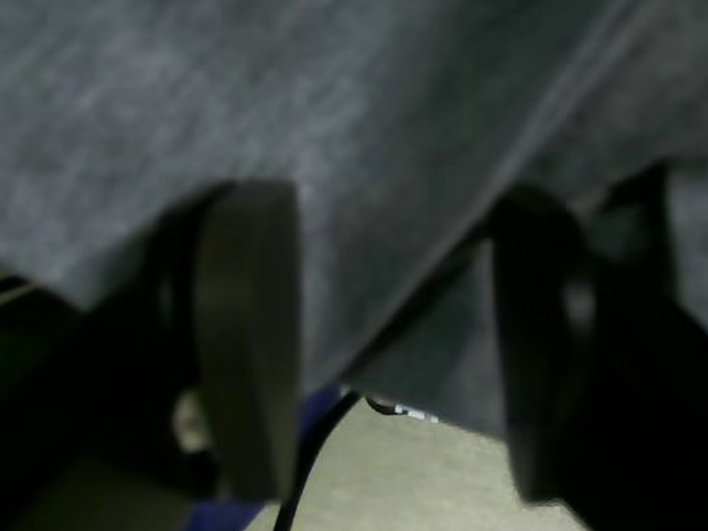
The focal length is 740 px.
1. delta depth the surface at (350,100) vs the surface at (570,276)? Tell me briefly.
The front-to-back separation from the surface at (570,276) back to the surface at (350,100) is 21 mm.
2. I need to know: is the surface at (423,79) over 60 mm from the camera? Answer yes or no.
Yes.
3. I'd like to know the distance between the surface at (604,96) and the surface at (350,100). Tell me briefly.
The 3D distance between the surface at (604,96) and the surface at (350,100) comes to 34 mm.
